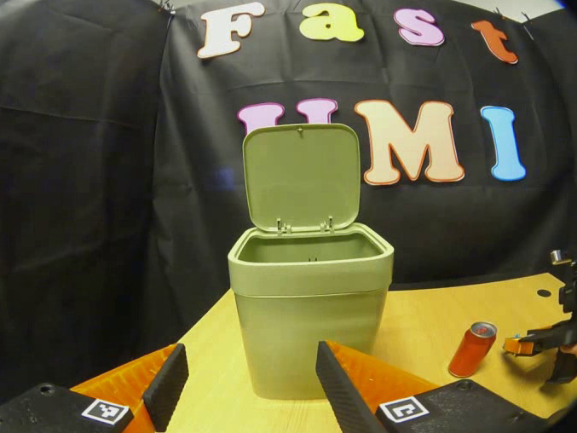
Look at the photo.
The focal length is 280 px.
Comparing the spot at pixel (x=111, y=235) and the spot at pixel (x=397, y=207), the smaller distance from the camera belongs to the spot at pixel (x=111, y=235).
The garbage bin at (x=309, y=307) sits 284 mm from the camera.
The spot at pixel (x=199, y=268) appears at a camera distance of 922 mm.
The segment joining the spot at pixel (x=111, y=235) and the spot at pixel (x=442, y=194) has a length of 1002 mm.
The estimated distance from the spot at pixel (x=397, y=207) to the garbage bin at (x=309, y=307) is 610 mm.
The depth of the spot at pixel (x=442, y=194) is 749 mm.
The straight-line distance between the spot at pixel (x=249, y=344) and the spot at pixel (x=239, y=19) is 1099 mm.
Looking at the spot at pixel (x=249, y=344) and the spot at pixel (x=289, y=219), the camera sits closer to the spot at pixel (x=249, y=344).
